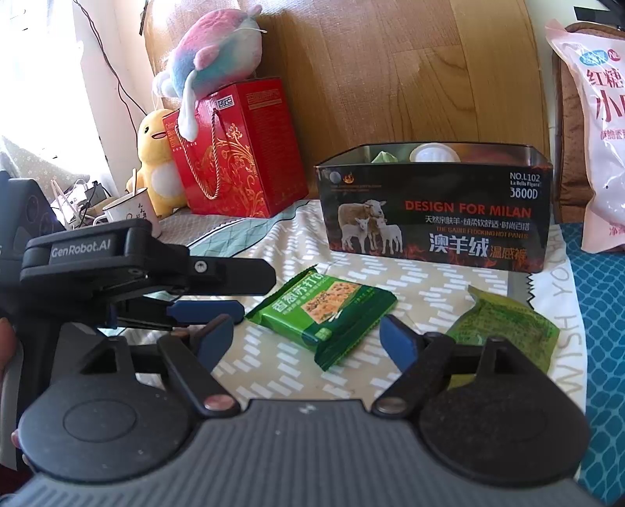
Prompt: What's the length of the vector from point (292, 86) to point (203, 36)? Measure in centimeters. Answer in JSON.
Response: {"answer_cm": 15.7}

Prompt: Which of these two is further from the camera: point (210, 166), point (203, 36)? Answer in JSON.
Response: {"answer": "point (210, 166)"}

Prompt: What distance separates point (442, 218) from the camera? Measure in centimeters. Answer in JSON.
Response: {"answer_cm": 20.4}

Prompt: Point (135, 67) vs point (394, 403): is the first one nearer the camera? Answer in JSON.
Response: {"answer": false}

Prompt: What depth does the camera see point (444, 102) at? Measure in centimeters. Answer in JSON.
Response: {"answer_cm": 28.8}

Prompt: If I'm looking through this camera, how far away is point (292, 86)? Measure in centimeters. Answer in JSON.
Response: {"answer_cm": 39.0}

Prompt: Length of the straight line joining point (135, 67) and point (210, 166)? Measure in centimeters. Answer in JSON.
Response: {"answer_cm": 52.3}

